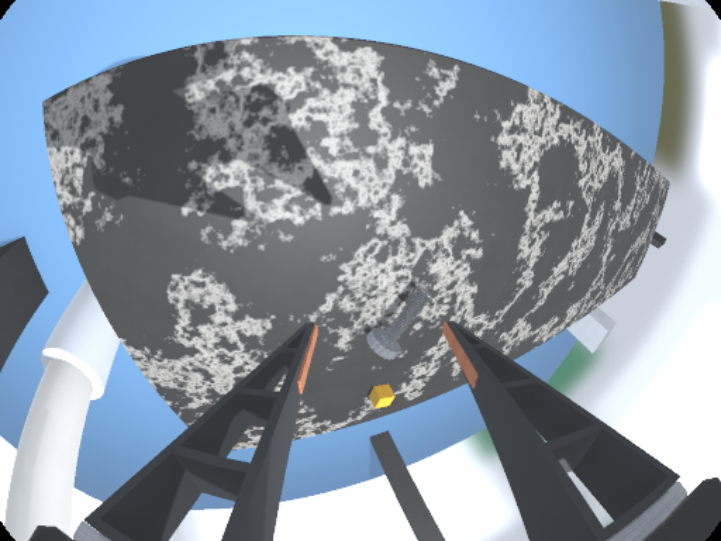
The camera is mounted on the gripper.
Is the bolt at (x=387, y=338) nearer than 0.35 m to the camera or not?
Yes.

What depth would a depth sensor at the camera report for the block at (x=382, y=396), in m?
0.348 m.

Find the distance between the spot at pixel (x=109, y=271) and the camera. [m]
0.156 m.

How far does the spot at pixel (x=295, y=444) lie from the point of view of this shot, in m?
1.915 m.

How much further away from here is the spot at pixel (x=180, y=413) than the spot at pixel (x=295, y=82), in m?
0.121 m.

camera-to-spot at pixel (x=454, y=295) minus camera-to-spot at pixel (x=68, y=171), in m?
0.209 m.

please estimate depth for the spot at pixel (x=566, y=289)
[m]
0.463 m.

